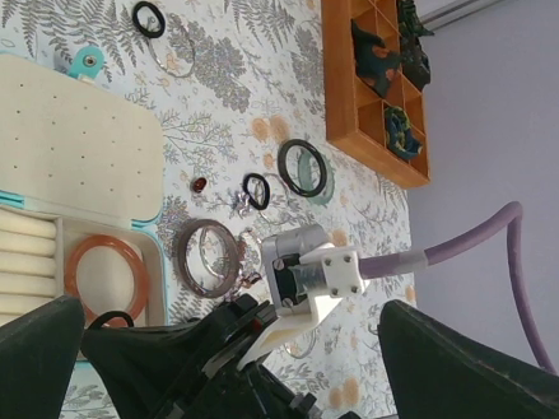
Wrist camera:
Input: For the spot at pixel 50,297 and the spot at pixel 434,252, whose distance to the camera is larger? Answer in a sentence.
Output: Measured from the camera, the farther of the spot at pixel 50,297 and the spot at pixel 434,252 is the spot at pixel 50,297.
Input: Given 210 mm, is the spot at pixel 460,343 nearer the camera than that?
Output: Yep.
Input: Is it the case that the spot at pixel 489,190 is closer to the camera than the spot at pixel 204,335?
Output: Nope.
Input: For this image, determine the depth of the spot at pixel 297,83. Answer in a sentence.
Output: The spot at pixel 297,83 lies at roughly 696 mm from the camera.
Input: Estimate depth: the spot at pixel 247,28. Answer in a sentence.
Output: In this image, the depth of the spot at pixel 247,28 is roughly 628 mm.
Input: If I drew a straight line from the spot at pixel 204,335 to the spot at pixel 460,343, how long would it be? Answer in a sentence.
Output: The 3D distance between the spot at pixel 204,335 and the spot at pixel 460,343 comes to 171 mm.
